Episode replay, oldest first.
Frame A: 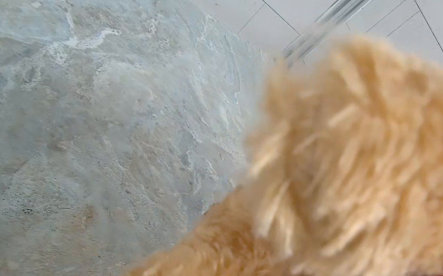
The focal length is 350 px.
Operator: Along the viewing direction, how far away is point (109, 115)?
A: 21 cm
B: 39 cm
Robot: B
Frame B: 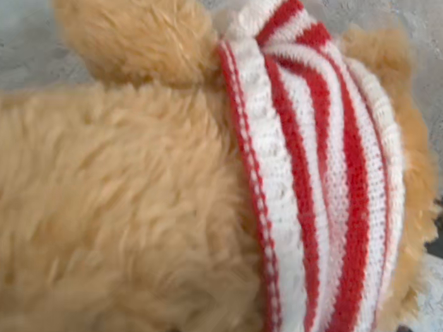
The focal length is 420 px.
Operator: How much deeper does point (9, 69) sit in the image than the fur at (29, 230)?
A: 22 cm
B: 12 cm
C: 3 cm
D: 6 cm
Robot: B
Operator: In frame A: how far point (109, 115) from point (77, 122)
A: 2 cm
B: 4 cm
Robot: B
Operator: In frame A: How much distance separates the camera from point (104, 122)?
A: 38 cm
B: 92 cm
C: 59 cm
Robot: A
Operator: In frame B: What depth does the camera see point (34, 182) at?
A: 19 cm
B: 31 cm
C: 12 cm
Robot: C
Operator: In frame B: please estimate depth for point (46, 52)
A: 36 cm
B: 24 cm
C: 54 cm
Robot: B
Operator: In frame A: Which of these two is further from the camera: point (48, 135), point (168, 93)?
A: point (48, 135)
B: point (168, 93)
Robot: B
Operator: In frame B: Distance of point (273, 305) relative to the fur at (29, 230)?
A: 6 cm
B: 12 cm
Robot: A
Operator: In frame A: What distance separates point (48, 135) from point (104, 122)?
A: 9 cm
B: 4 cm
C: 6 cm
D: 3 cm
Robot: C
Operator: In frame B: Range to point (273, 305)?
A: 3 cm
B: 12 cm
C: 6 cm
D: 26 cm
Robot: B
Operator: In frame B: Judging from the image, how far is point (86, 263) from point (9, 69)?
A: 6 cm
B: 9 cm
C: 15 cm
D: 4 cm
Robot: C
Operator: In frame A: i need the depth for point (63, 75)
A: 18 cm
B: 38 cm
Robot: B
